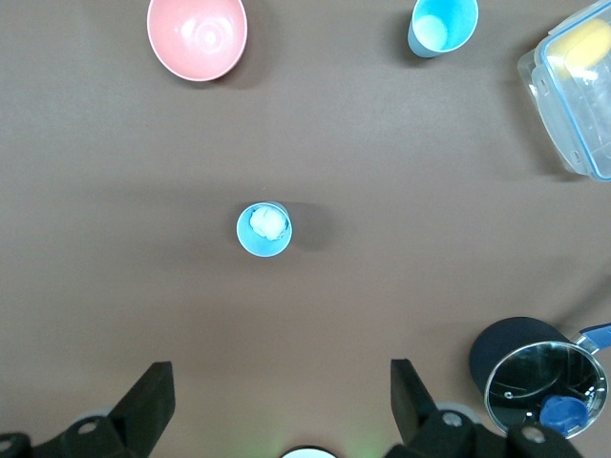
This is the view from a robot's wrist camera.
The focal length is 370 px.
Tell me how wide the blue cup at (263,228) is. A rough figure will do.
Around 8 cm

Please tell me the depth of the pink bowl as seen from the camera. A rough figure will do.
Around 52 cm

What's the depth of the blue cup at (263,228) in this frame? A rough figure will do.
Around 57 cm

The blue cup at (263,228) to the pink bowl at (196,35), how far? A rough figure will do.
Around 29 cm

